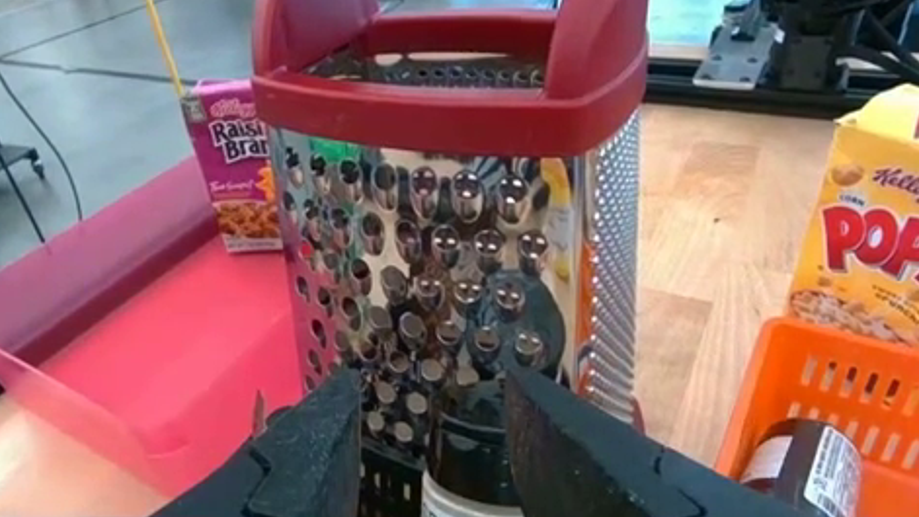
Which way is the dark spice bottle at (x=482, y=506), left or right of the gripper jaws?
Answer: right
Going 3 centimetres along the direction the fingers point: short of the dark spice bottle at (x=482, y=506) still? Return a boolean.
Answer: True
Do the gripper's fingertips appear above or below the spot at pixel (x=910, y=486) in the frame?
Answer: Above
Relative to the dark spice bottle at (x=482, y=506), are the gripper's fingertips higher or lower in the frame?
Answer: Higher
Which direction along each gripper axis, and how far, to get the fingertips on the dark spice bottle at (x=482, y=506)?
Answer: Right: 2.0 centimetres; down: 6.0 centimetres; forward: 4.2 centimetres
